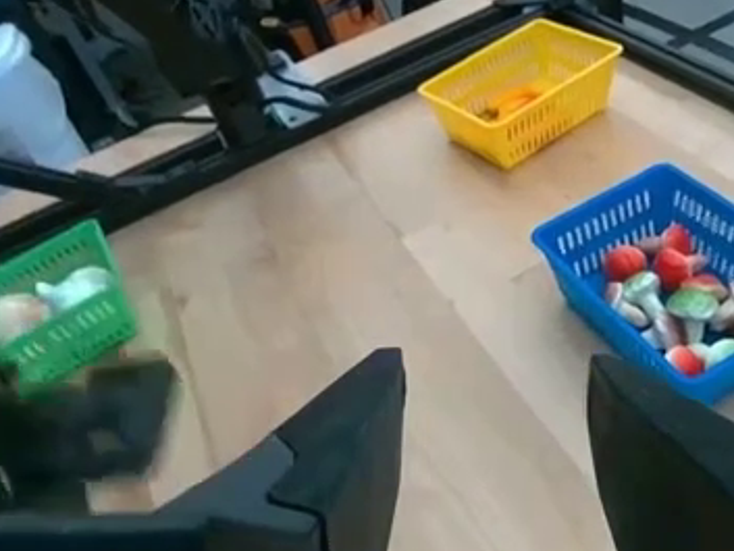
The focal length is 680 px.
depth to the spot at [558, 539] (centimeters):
34.5
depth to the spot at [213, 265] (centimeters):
60.9
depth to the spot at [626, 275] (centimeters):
42.4
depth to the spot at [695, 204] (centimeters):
42.0
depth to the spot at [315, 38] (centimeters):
211.0
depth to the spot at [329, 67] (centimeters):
81.2
